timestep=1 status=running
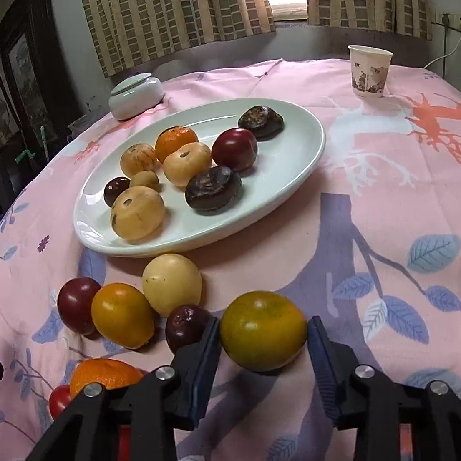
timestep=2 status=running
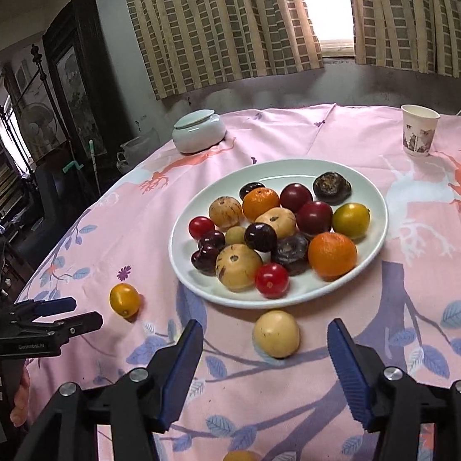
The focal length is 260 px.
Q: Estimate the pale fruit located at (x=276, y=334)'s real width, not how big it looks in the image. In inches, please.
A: About 1.5 in.
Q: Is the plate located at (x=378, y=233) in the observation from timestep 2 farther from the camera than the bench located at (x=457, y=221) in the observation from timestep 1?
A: Yes.
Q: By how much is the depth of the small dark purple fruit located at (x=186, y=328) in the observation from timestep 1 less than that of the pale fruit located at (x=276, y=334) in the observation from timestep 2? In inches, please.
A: 2.6 in.
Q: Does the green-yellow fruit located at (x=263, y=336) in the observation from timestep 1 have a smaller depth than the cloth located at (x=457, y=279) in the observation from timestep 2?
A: Yes.
